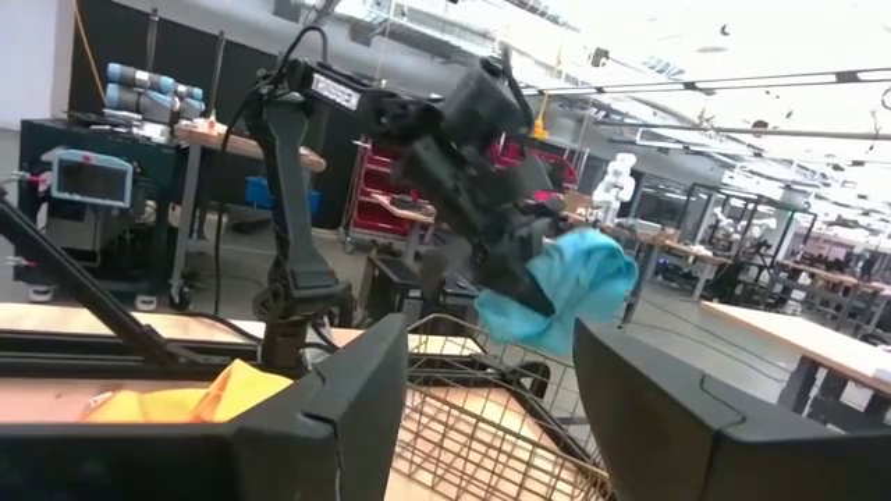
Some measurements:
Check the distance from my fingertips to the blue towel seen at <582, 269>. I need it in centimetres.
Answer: 31.1 centimetres in a straight line.
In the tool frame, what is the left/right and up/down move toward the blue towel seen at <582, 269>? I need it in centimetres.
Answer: It's 10.9 centimetres right and 9.9 centimetres down.
